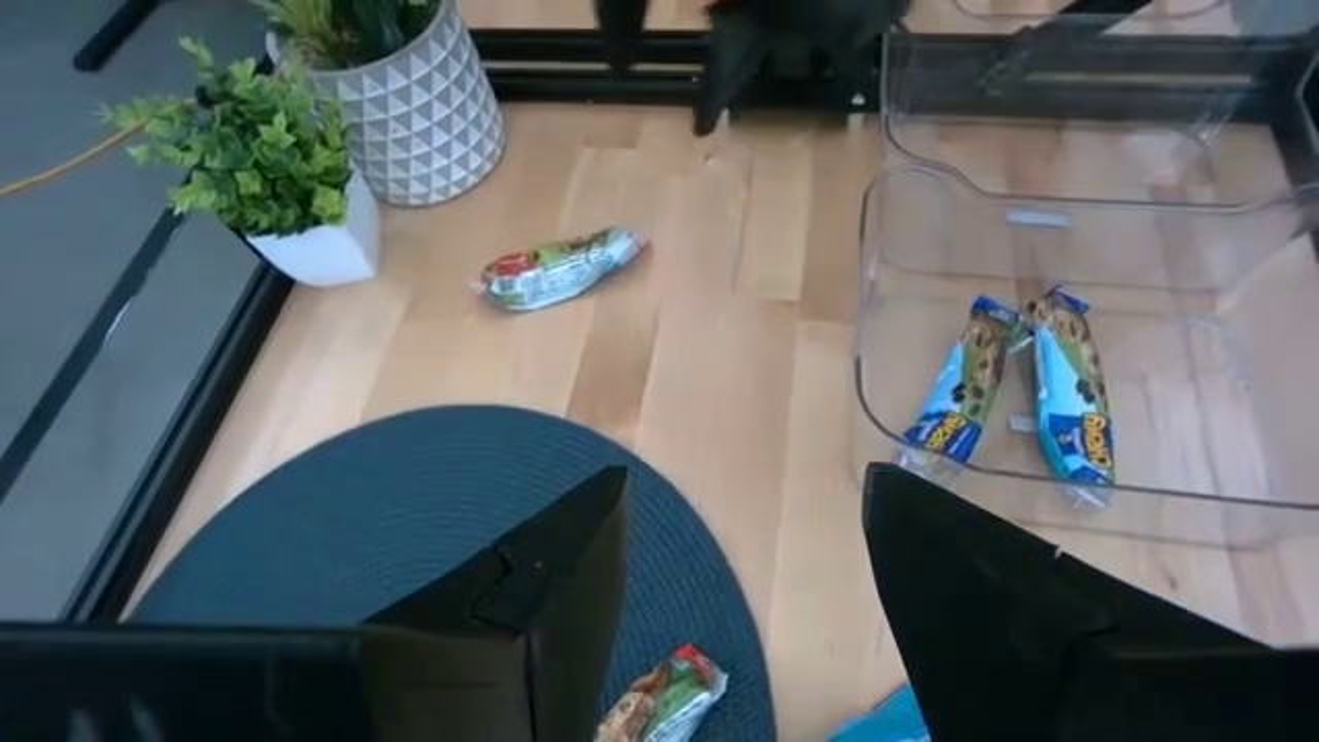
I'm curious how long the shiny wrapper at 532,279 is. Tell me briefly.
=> 0.115 meters or so.
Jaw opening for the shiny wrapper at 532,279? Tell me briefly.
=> About 0.039 meters across.
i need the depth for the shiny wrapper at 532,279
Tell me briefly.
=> The shiny wrapper at 532,279 sits about 0.464 meters away.
